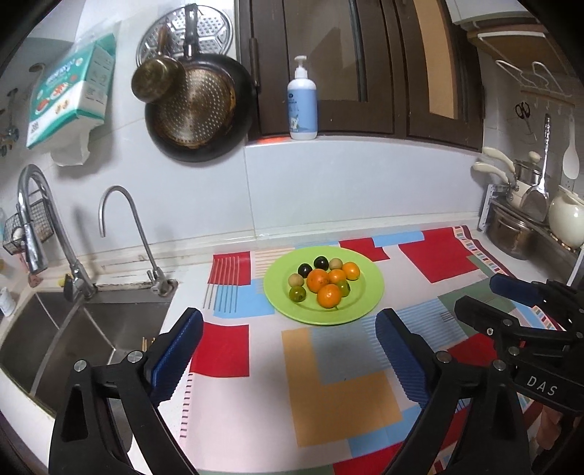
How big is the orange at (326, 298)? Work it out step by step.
True size: about 4.0 cm
Opposite edges: (320, 305), (338, 287)
Apparent size = sqrt((338 - 320)^2 + (305 - 287)^2) = 25 px
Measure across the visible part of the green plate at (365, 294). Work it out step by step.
True size: about 21.6 cm
Opposite edges: (264, 288), (383, 282)
Apparent size = sqrt((383 - 264)^2 + (288 - 282)^2) = 119 px
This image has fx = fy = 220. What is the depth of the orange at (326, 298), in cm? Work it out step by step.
Distance from the camera = focal length * true size / apparent size = 220 * 4.0 / 25 = 35.2 cm
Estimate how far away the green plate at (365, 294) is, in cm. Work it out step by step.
Distance from the camera = focal length * true size / apparent size = 220 * 21.6 / 119 = 39.9 cm
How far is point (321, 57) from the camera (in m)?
0.384
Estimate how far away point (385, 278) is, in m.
0.414
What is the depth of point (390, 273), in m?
0.425
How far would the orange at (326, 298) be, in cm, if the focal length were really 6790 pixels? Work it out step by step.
Distance from the camera = focal length * true size / apparent size = 6790 * 4.0 / 25 = 1086.4 cm
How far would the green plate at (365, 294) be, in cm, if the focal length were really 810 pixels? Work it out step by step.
Distance from the camera = focal length * true size / apparent size = 810 * 21.6 / 119 = 147.0 cm
